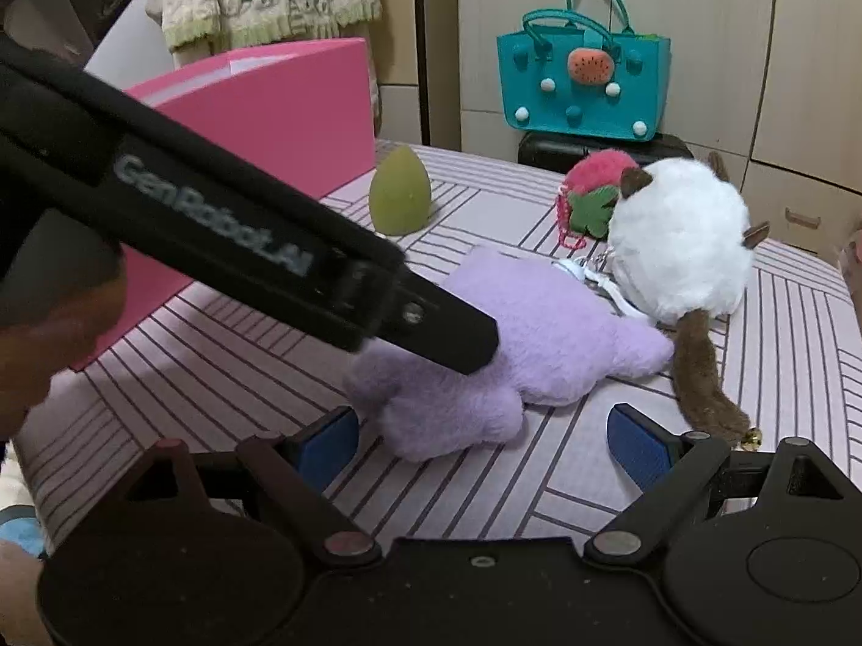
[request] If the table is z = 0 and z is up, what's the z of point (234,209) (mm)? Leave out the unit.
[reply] 108
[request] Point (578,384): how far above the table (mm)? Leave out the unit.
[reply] 16
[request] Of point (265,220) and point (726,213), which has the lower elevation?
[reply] point (726,213)
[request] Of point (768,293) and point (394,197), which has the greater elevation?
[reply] point (394,197)
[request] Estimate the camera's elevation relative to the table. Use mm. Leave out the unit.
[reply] 136
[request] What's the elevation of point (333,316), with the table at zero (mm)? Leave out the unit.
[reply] 83
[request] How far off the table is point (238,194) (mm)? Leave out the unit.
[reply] 110
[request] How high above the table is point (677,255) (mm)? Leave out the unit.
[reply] 43
